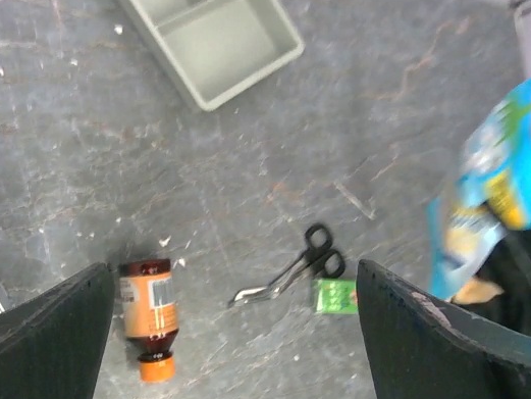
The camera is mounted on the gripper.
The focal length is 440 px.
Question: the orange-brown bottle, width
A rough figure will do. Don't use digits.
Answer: four centimetres

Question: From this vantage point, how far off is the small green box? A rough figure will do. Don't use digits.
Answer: forty-six centimetres

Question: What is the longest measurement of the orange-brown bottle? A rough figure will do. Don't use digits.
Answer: ten centimetres

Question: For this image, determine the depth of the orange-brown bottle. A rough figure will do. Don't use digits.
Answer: thirty-five centimetres

